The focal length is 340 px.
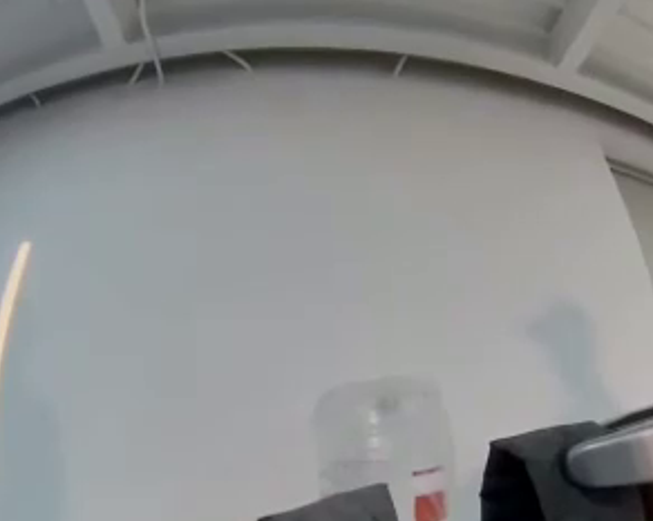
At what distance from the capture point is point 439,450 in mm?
513

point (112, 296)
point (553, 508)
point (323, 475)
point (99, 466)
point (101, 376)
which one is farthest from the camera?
point (112, 296)

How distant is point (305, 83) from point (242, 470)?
145.3cm

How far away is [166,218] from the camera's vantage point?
1.086 meters

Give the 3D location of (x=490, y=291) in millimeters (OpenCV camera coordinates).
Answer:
(490, 76, 946)

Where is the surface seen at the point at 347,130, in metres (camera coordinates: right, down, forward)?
(0.073, -0.483, 1.277)

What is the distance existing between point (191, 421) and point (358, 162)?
3.173 feet

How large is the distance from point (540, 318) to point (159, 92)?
5.711ft

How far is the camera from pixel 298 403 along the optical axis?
0.784 m

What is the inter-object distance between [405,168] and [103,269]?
1.036m

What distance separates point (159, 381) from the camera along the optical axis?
0.816 metres

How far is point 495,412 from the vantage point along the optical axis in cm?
76.4

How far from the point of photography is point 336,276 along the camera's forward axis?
96.6 cm

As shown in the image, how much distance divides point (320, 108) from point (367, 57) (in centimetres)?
47.6

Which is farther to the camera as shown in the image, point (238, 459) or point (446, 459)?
point (238, 459)

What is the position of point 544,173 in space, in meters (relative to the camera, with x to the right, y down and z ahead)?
(0.843, -0.391, 1.224)

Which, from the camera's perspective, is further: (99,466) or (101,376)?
(101,376)

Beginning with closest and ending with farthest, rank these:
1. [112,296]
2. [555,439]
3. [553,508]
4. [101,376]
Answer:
[553,508], [555,439], [101,376], [112,296]

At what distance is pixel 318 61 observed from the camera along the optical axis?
1.534 meters

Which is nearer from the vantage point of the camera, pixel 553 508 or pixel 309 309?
pixel 553 508

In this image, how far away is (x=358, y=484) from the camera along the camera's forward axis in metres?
0.462

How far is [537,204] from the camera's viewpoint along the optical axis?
1135 mm

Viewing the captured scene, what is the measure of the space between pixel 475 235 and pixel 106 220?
4.005 feet
